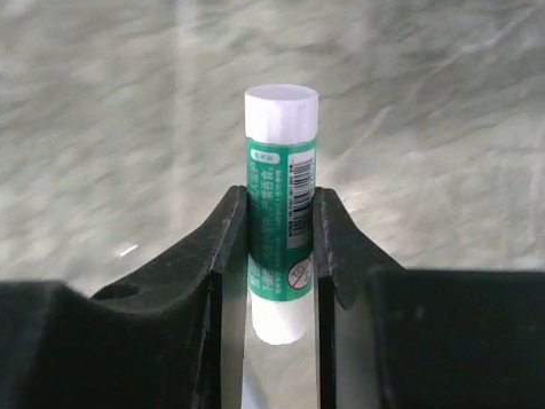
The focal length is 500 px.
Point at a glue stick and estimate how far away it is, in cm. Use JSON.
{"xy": [278, 103], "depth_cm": 12.6}
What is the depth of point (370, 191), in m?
0.201
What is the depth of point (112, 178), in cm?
22.9
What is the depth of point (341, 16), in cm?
18.4
